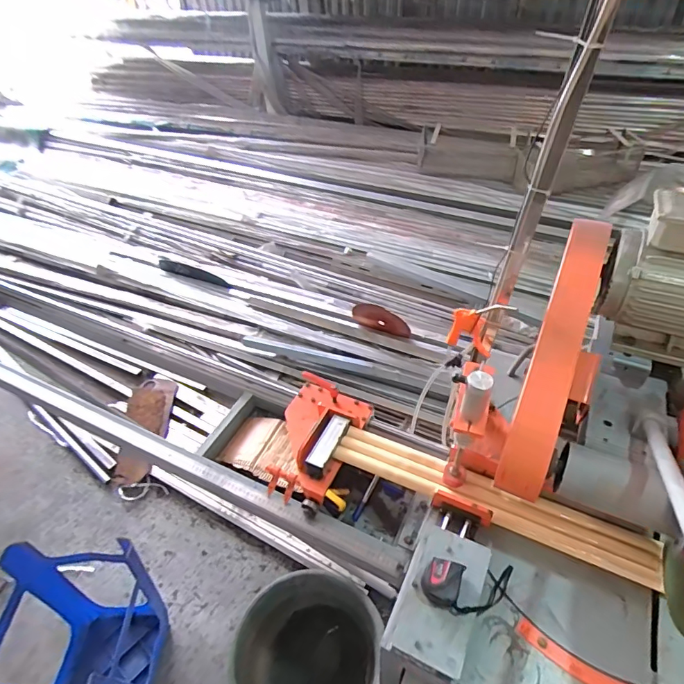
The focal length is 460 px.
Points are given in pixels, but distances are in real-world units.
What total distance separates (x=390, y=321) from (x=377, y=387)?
1.309 ft

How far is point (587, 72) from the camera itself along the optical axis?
578 millimetres

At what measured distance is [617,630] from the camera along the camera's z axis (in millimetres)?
721

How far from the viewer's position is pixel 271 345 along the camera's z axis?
2025 mm

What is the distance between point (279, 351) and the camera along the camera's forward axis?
204.5 centimetres

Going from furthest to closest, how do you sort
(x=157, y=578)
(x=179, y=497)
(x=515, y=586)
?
(x=179, y=497) > (x=157, y=578) > (x=515, y=586)

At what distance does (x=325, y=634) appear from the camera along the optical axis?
52.89 inches

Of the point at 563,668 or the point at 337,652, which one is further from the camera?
the point at 337,652

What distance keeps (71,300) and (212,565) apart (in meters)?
1.36

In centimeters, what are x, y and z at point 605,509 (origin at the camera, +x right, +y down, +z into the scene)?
(37.7, 23.9, 65.8)

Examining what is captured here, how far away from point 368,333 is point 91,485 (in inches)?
50.29

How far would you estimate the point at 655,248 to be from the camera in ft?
2.50

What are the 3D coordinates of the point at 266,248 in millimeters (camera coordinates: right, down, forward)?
(-460, -571, 2819)

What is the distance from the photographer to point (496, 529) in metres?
0.82

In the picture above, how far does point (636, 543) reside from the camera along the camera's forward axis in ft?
2.61

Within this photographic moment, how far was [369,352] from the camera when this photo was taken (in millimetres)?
2030

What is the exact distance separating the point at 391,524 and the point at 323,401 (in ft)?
1.00

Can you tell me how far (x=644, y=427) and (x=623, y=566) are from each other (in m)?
0.27

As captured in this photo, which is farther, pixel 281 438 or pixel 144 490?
pixel 144 490

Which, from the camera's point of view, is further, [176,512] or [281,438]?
[176,512]

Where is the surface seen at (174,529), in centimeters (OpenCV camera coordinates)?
(-59.5, 66.7, 163.8)

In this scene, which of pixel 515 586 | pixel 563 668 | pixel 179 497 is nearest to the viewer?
pixel 563 668

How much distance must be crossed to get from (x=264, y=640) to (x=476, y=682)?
0.86m
